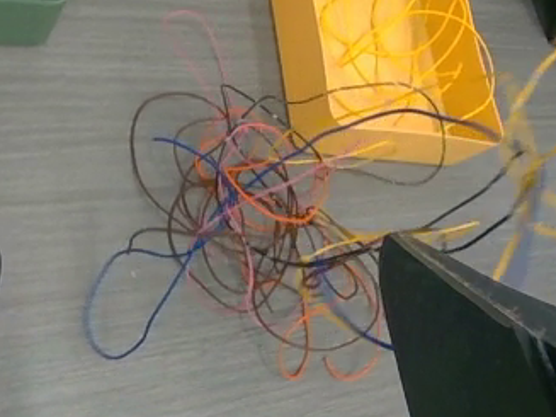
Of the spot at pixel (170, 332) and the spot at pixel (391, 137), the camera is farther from the spot at pixel (391, 137).
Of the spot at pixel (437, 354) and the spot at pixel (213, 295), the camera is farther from the spot at pixel (213, 295).
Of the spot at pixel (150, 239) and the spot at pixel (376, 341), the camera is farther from the spot at pixel (376, 341).
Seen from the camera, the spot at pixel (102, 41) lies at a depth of 48.6 cm.
